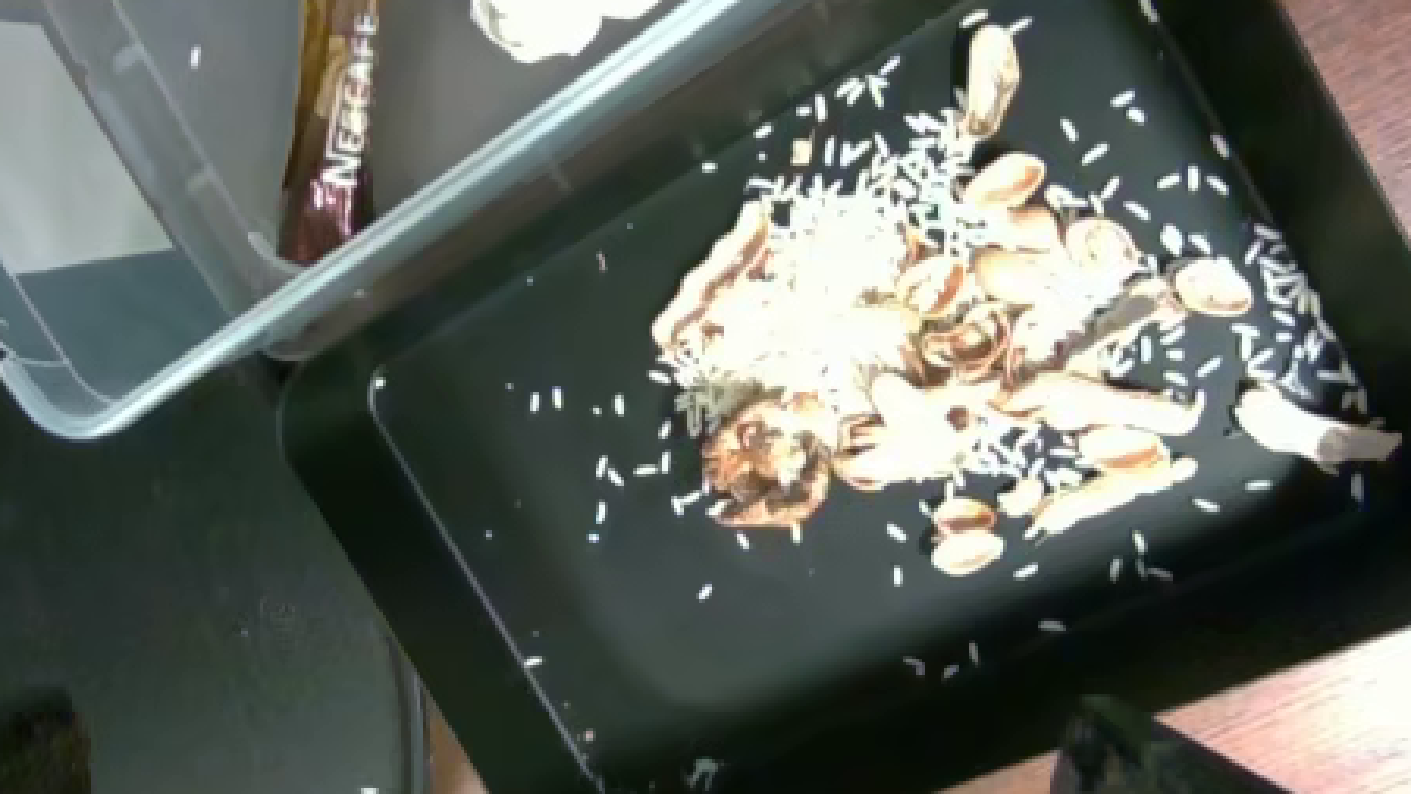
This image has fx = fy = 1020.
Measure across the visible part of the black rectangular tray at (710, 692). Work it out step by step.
Real size ≈ 28.0 cm
Edge pixels: (425, 679), (1364, 167)
Apparent size = √((1364 − 425)² + (679 − 167)²) = 1070 px
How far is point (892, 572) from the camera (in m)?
0.299
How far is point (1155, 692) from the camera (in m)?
0.261
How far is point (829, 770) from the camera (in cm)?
30.4
